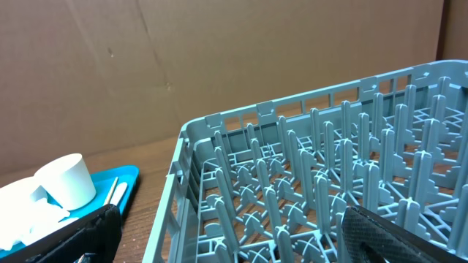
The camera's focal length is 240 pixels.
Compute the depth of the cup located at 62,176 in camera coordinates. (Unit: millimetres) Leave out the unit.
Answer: 388
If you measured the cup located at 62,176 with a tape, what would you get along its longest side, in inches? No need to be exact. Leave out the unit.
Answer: 4
